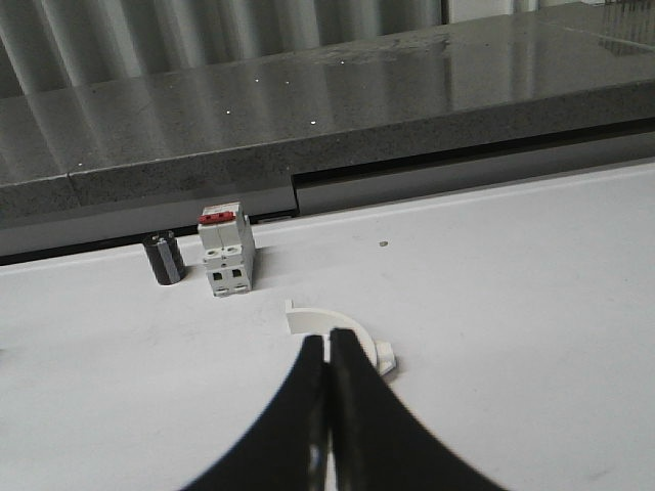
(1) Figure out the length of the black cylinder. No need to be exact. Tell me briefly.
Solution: It's 5 cm long.
